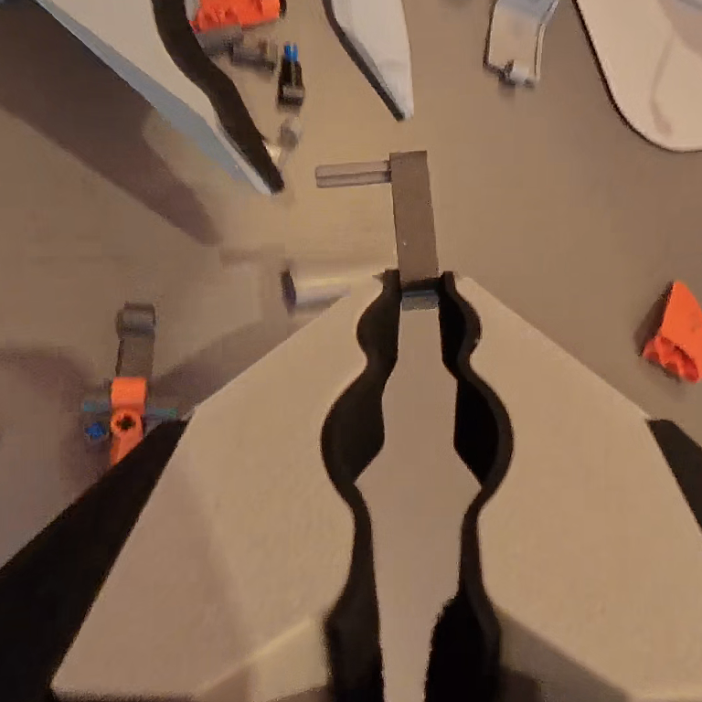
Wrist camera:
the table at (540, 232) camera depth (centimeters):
28.5
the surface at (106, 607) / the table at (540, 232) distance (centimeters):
24.5
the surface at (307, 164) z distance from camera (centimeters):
26.5
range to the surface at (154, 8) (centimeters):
15.8
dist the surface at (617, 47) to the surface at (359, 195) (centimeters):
15.1
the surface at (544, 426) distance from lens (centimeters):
9.2
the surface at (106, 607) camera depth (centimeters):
7.3
